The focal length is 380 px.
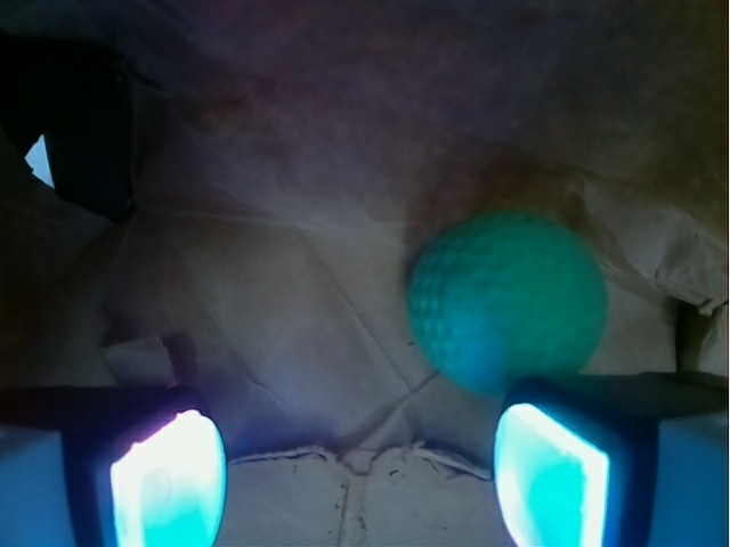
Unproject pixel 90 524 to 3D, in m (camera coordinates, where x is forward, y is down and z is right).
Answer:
(0.044, 0.032, -0.033)

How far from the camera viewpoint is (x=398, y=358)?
9.5 centimetres

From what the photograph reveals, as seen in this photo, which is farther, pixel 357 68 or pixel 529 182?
pixel 529 182

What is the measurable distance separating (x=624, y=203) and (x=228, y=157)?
0.307ft

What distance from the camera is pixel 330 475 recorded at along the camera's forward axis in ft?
0.291

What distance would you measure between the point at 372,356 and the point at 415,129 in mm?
54

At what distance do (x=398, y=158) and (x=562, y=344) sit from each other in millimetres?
53

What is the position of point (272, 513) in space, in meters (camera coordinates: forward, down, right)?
(0.086, 0.055, -0.018)

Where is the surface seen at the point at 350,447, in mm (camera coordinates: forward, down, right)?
(89, 40, 1)

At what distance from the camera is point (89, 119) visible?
7.5 cm

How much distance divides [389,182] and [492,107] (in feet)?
0.094

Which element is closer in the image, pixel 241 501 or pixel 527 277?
pixel 527 277

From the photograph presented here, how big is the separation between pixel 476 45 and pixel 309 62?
0.096 feet

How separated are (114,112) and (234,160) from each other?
27mm

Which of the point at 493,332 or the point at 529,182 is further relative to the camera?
the point at 529,182

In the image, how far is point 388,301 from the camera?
0.323ft

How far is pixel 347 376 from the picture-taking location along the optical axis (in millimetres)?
93

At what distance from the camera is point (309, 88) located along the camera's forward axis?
75 mm

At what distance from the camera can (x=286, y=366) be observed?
0.090 metres

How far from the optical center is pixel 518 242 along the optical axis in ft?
0.225

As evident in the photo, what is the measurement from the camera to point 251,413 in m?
0.086
